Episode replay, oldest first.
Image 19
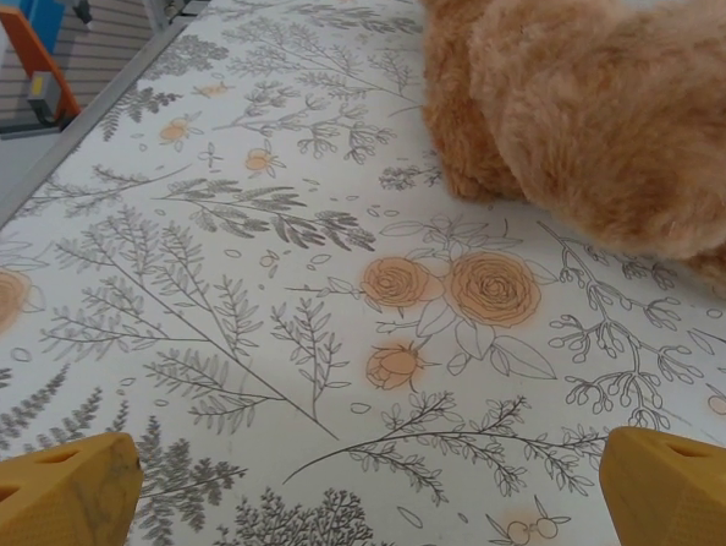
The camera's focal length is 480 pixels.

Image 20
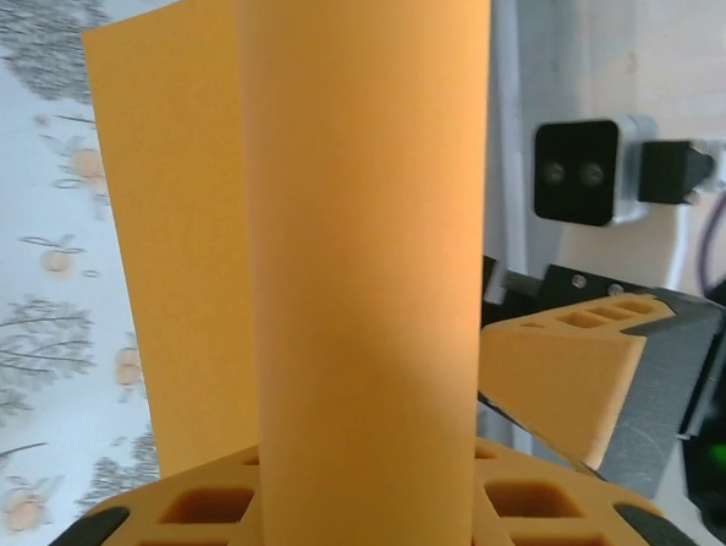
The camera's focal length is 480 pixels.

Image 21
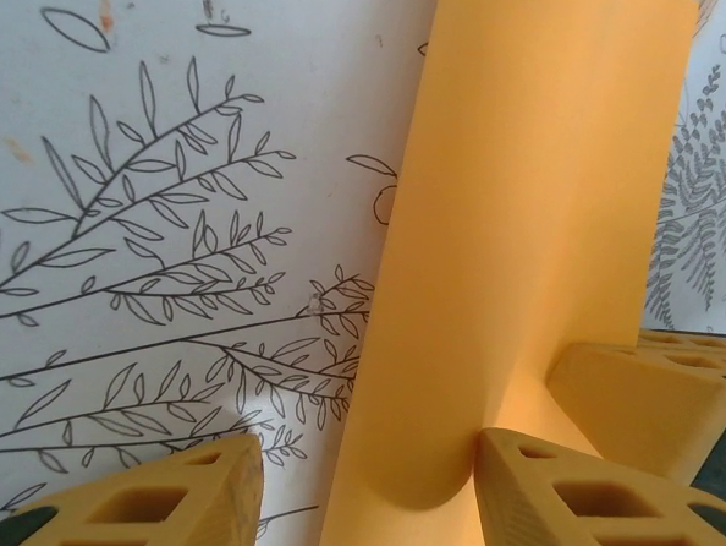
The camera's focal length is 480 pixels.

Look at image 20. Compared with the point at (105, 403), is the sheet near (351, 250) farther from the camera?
Nope
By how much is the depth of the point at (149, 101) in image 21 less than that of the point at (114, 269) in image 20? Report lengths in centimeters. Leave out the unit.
13.9
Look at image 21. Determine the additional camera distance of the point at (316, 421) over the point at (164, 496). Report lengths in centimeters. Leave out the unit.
3.0
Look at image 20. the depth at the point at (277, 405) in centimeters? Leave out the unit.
5.2
